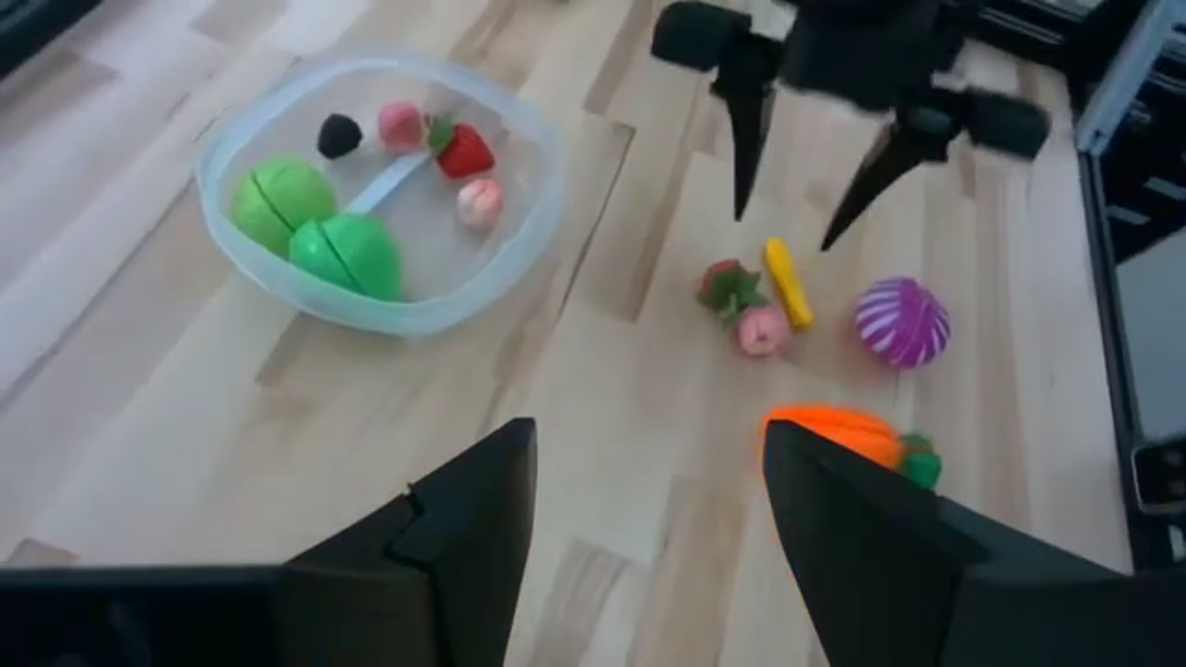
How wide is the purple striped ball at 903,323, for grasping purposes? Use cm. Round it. From the image, the width of the purple striped ball at 903,323 is estimated at 5 cm.
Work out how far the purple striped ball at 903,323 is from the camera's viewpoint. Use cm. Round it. The camera sees the purple striped ball at 903,323 at a depth of 35 cm.
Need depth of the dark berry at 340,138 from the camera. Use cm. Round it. The dark berry at 340,138 sits 35 cm from the camera.
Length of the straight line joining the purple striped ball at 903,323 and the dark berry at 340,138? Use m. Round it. The Euclidean distance from the purple striped ball at 903,323 to the dark berry at 340,138 measures 0.35 m.
